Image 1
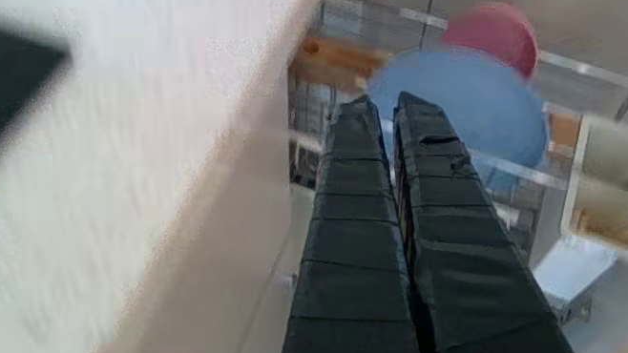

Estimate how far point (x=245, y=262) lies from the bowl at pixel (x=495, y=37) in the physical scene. ~370 millimetres
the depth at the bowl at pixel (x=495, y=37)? ~681 millimetres
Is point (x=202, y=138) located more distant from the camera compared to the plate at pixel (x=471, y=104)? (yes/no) no
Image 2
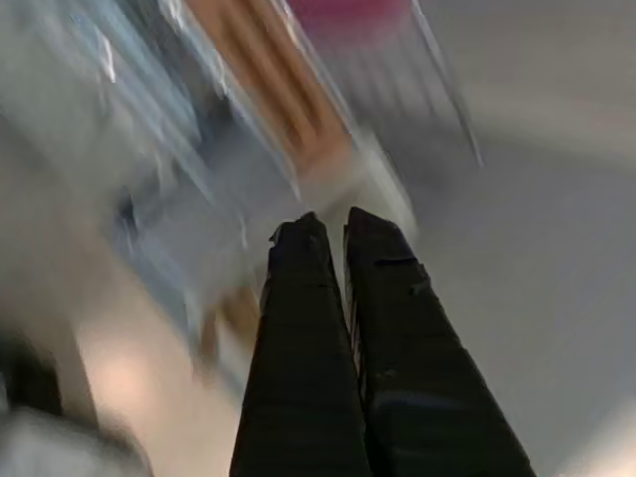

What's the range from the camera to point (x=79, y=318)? ~1005 millimetres
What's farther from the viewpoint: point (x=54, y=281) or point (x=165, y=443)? point (x=165, y=443)
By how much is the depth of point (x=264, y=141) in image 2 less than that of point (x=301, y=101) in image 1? 338 millimetres
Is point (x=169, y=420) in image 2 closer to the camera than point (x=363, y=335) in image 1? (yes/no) no
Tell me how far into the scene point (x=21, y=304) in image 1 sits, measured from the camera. ~250 millimetres
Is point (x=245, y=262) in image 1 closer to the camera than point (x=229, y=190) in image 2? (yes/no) no
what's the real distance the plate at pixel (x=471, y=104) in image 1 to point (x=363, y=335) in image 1 ~574 millimetres
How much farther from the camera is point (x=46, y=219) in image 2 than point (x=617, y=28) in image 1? 156 millimetres
